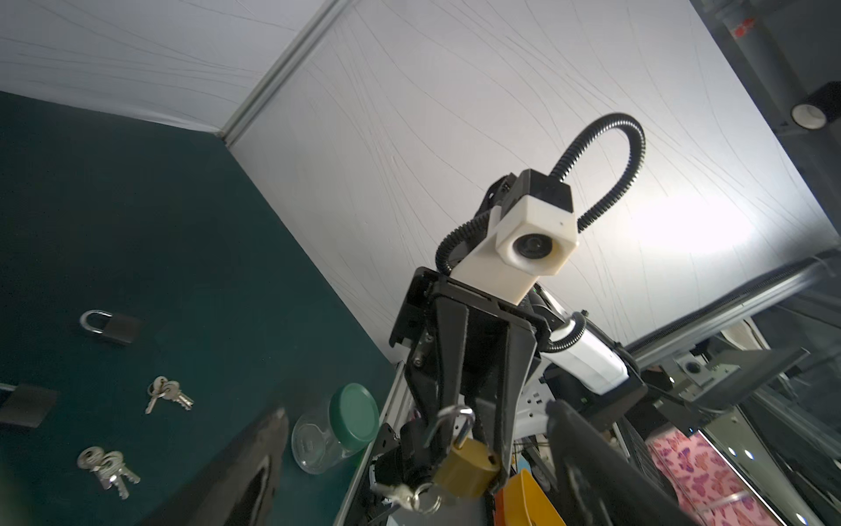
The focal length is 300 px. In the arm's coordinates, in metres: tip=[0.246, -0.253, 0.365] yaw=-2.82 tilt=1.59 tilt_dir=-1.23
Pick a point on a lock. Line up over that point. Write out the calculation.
Lock: pixel (465, 481)
Where the gripper would land: below the image
Error right in the image: about -0.006 m
Error up in the image: about -0.027 m (measured parallel to the ground, though from here the point appears above the landing spot)
Image right, in the arm's axes = (cos(yaw), sin(yaw)) = (cos(-2.82), sin(-2.82)) = (-0.949, -0.316)
Image up, in the arm's axes = (-sin(yaw), cos(yaw)) = (0.316, -0.949)
Move = error right * image right + error up * image up = -0.006 * (-0.949, -0.316) + (-0.027) * (0.316, -0.949) = (-0.003, 0.028) m
Goal = tip + move = (0.246, -0.253) + (-0.003, 0.028) = (0.243, -0.225) m
Length of the move = sqrt((-0.003)^2 + 0.028^2) = 0.028 m
Lined up before the move (within 0.02 m)? 0.028 >= 0.02, so no
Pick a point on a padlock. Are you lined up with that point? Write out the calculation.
Padlock: pixel (121, 329)
Where the gripper would land: below the image
Error right in the image: about -0.114 m
Error up in the image: about 0.215 m
Image right, in the arm's axes = (cos(yaw), sin(yaw)) = (cos(-2.82), sin(-2.82)) = (-0.949, -0.316)
Image up, in the arm's axes = (-sin(yaw), cos(yaw)) = (0.316, -0.949)
Move = error right * image right + error up * image up = -0.114 * (-0.949, -0.316) + 0.215 * (0.316, -0.949) = (0.176, -0.168) m
Goal = tip + move = (0.246, -0.253) + (0.176, -0.168) = (0.422, -0.421) m
Length of the move = sqrt(0.176^2 + (-0.168)^2) = 0.243 m
Lined up (within 0.02 m)? 0.243 >= 0.02, so no
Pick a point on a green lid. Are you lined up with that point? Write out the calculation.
Green lid: pixel (355, 413)
Where the gripper would land: below the image
Error right in the image: about 0.168 m
Error up in the image: about 0.229 m
Image right, in the arm's axes = (cos(yaw), sin(yaw)) = (cos(-2.82), sin(-2.82)) = (-0.949, -0.316)
Image up, in the arm's axes = (-sin(yaw), cos(yaw)) = (0.316, -0.949)
Move = error right * image right + error up * image up = 0.168 * (-0.949, -0.316) + 0.229 * (0.316, -0.949) = (-0.087, -0.270) m
Goal = tip + move = (0.246, -0.253) + (-0.087, -0.270) = (0.159, -0.523) m
Length of the move = sqrt((-0.087)^2 + (-0.270)^2) = 0.284 m
Lined up (within 0.02 m)? 0.284 >= 0.02, so no
